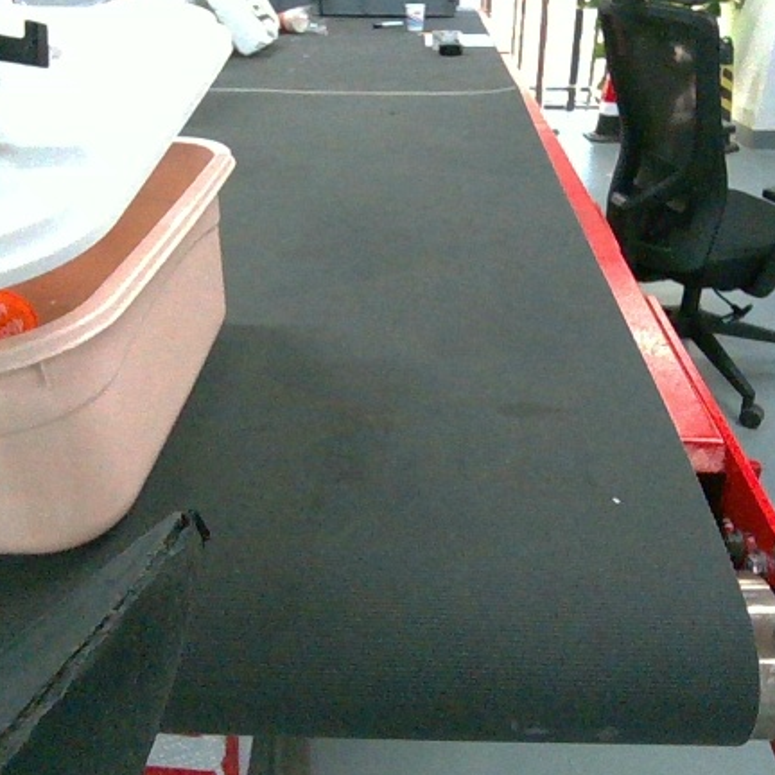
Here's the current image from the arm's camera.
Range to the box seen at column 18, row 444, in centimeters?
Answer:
The box seen at column 18, row 444 sits about 32.0 cm away.
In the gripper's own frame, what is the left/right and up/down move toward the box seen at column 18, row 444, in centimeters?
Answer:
Go 19.1 cm to the left and 11.8 cm down.
